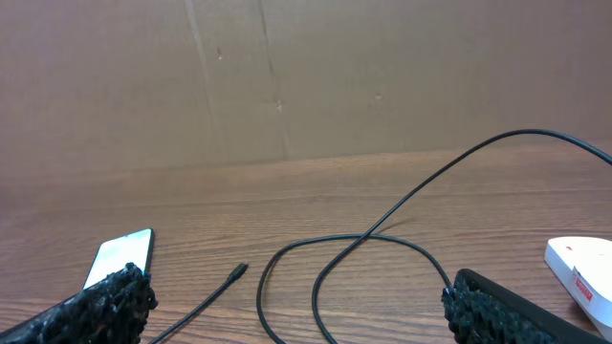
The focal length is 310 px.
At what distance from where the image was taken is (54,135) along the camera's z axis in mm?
737

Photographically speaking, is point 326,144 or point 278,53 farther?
point 326,144

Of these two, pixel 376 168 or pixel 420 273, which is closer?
pixel 420 273

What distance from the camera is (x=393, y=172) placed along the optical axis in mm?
535

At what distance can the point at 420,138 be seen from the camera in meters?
0.590

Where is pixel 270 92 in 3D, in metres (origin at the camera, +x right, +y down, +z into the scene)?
(-0.065, -0.153, 0.605)

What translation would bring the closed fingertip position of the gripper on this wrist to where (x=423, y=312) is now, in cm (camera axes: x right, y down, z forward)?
(11.0, 9.6, 18.8)

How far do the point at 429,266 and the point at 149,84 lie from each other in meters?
0.618

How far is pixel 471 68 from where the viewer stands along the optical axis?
52.6 cm

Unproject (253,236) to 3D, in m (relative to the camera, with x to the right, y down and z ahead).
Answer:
(-0.068, 0.091, 0.429)

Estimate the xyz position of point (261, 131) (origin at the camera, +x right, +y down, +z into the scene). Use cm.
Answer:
(-8.6, -8.1, 64.1)

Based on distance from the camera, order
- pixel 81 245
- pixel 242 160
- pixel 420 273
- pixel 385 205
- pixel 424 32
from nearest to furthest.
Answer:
pixel 420 273
pixel 385 205
pixel 81 245
pixel 424 32
pixel 242 160

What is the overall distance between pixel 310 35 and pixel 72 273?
0.518m

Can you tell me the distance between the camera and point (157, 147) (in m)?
0.702

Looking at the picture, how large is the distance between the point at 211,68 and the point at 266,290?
0.449m

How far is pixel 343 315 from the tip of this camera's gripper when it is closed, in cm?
22.8

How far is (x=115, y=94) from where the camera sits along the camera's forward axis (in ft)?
2.180

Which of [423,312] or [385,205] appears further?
[385,205]

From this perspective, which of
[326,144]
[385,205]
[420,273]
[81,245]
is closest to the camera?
[420,273]

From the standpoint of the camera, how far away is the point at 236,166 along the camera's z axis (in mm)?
664

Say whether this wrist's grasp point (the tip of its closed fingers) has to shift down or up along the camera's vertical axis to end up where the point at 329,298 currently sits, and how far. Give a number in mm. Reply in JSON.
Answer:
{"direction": "down", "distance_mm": 95}

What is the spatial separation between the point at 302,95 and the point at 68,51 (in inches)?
19.79

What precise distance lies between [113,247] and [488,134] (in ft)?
2.128

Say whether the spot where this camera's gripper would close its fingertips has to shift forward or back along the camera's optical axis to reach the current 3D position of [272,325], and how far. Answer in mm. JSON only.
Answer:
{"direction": "forward", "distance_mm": 201}

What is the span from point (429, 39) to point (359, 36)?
0.118 metres

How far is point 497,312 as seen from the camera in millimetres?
74

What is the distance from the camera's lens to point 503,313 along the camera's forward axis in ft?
0.237
